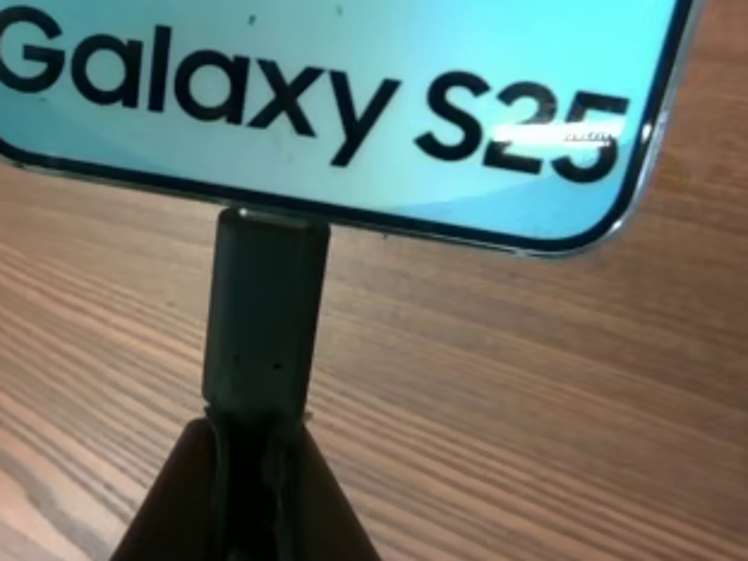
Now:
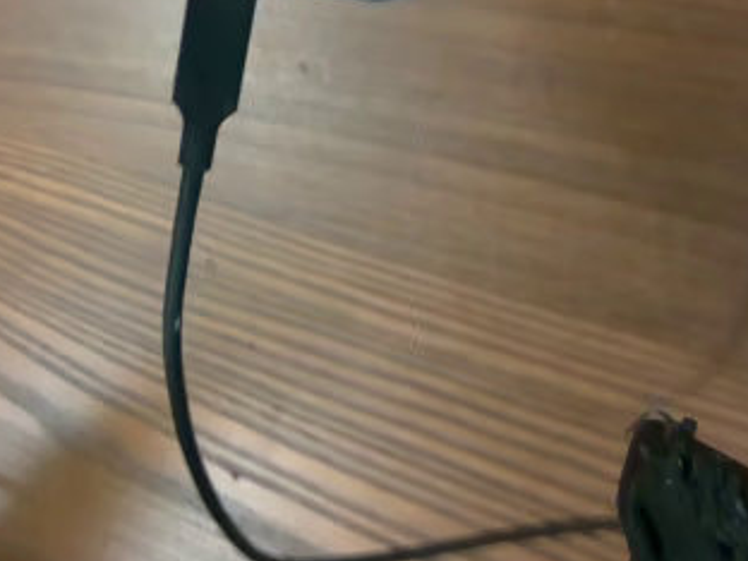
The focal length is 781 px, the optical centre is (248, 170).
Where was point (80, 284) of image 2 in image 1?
[149, 426]
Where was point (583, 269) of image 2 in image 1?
[659, 462]
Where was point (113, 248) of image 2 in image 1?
[186, 393]
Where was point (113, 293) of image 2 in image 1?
hidden
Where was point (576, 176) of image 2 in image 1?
[652, 367]
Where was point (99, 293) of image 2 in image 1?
[168, 437]
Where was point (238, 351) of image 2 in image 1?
hidden
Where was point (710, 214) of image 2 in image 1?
out of view
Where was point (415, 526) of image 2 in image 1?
out of view
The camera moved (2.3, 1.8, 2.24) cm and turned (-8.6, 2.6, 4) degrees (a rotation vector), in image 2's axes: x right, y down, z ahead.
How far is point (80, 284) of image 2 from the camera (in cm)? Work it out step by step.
Match in image 1: (149, 426)
Lens distortion: small
Without the rotation = (149, 426) rotated by (8.6, -2.6, -4) degrees = (131, 310)
Disparity in x = 131 − 80 = 51 px
Pixels from centre = 131 − 248 = -117 px
Depth = (focal length × move right − pixels from centre × move ahead) ÷ disparity = (781 × 2.3 − (-117) × 2.24) ÷ 51 = (1796.3 − (-262.08)) ÷ 51 = 2058.38 ÷ 51 = 40.4 cm
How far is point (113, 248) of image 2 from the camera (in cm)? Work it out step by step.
Match in image 1: (186, 393)
Lens distortion: small
Without the rotation = (186, 393) rotated by (8.6, -2.6, -4) degrees = (164, 276)
Disparity in x = 164 − 113 = 51 px
Pixels from centre = 164 − 248 = -84 px
Depth = (focal length × move right − pixels from centre × move ahead) ÷ disparity = (781 × 2.3 − (-84) × 2.24) ÷ 51 = (1796.3 − (-188.16)) ÷ 51 = 1984.46 ÷ 51 = 38.9 cm
